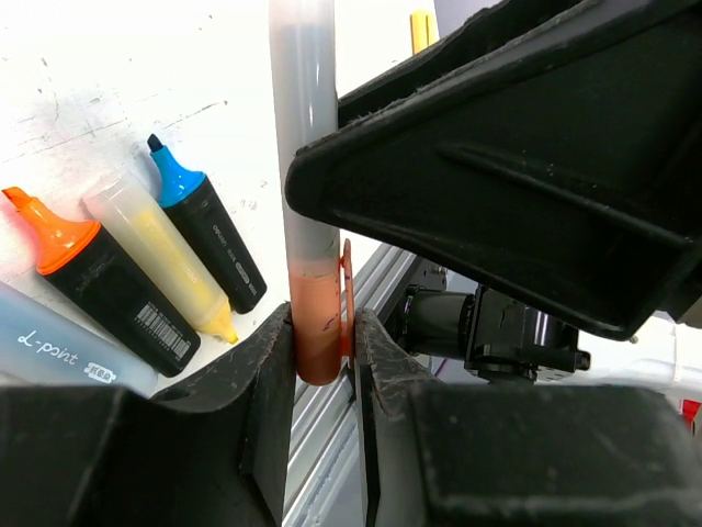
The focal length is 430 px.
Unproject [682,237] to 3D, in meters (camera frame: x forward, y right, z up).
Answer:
(0.078, 0.062, 0.005)

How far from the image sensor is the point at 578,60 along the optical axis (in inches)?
2.87

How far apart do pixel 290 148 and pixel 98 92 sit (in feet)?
0.39

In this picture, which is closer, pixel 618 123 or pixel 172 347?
pixel 618 123

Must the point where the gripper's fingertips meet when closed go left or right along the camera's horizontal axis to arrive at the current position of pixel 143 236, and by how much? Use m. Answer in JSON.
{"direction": "left", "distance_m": 0.076}

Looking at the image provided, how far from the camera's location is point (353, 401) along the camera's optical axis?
0.36 metres

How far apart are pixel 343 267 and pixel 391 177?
4.0 centimetres

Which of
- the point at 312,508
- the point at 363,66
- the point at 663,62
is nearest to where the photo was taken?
the point at 663,62

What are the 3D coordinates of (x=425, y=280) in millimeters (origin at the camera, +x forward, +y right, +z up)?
(438, 84, -13)

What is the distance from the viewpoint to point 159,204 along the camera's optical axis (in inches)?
7.42

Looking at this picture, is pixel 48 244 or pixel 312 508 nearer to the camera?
pixel 48 244

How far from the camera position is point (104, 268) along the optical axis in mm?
161

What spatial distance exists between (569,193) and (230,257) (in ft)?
0.54

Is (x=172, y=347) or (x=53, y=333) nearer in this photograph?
(x=53, y=333)

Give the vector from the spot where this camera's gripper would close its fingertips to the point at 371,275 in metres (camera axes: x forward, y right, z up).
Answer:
(0.223, 0.030, 0.010)

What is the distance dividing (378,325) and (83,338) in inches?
4.41

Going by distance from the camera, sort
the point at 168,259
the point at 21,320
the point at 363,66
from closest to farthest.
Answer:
the point at 21,320, the point at 168,259, the point at 363,66

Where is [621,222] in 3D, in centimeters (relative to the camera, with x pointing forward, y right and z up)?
(8.4, 5.5, 0.9)

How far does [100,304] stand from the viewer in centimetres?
16.2

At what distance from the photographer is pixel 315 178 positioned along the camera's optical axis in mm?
92

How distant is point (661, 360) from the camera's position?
299mm

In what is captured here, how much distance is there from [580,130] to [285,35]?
0.199 feet

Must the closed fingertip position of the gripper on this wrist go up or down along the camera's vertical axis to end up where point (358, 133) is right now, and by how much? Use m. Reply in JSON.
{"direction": "up", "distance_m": 0.044}

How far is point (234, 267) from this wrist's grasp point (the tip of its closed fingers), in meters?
0.09

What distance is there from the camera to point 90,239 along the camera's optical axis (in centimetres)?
15.5

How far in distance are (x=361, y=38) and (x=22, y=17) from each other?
240 mm

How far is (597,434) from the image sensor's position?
0.104 feet
